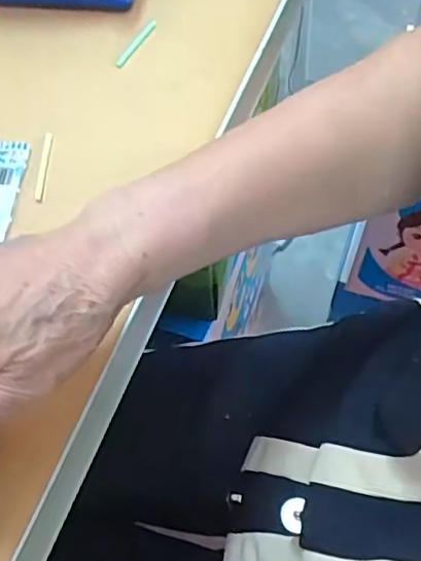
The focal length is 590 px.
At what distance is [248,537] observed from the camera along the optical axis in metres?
0.38

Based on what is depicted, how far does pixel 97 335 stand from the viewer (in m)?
0.28

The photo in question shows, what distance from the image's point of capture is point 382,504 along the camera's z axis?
0.927 feet

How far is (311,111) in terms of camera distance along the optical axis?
32.9 cm

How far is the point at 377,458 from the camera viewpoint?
0.30 meters

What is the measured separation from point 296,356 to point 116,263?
252 millimetres

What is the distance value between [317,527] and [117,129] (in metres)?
0.37

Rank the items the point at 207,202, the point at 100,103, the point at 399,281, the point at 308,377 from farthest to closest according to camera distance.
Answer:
the point at 399,281
the point at 100,103
the point at 308,377
the point at 207,202

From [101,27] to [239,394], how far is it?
0.33 m

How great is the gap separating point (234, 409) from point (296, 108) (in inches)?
9.58

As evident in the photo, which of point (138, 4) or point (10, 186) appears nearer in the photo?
point (10, 186)

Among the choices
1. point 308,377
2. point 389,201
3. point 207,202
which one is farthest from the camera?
point 308,377

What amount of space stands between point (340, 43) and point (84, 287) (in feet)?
4.49

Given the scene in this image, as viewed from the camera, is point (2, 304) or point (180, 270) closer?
point (2, 304)

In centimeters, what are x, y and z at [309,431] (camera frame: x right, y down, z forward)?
(6.5, 10.0, 38.9)

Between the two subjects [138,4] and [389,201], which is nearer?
[389,201]

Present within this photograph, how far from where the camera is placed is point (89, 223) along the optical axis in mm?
293

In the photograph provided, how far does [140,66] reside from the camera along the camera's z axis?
1.641 feet

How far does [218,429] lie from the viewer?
46.2cm

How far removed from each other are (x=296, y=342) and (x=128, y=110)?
250 mm

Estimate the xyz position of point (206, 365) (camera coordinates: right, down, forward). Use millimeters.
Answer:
(-3, 75, 519)

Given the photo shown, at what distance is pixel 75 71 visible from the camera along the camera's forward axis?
501 mm

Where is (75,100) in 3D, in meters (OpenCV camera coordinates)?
(-0.115, -0.155, 0.512)
